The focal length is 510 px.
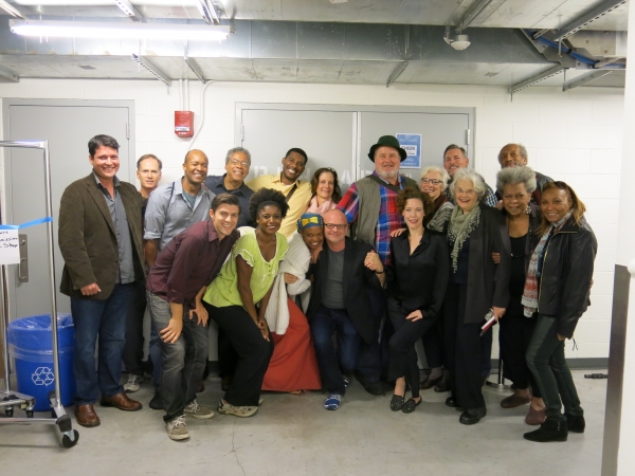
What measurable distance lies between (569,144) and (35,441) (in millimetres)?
4654

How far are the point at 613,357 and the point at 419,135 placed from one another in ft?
10.2

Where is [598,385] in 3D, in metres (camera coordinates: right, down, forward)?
(2.29, 1.20, 4.18)

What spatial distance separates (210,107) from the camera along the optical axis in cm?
444

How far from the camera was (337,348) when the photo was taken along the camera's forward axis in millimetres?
3992

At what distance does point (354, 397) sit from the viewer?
152 inches

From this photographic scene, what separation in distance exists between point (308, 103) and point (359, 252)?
153 centimetres

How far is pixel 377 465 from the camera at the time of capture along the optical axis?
2.86 meters

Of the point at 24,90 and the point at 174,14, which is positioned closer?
the point at 174,14

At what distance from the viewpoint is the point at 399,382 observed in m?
3.61

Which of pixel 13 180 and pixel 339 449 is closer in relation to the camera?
pixel 339 449

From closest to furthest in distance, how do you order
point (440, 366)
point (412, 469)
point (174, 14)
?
point (412, 469), point (174, 14), point (440, 366)

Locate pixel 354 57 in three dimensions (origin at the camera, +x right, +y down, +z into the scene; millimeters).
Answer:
(264, -1307, 3721)

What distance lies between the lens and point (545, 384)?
3170 mm

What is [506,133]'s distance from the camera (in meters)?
4.52

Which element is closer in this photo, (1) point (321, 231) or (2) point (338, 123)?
(1) point (321, 231)

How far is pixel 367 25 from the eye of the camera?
3725mm

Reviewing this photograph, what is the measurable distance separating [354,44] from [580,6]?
1.46m

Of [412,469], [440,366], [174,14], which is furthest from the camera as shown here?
[440,366]

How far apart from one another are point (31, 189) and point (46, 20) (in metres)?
1.73

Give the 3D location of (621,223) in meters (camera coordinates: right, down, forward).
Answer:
(0.96, -0.05, 1.63)

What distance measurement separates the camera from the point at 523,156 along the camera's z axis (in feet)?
13.0

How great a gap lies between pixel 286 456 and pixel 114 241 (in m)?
1.69
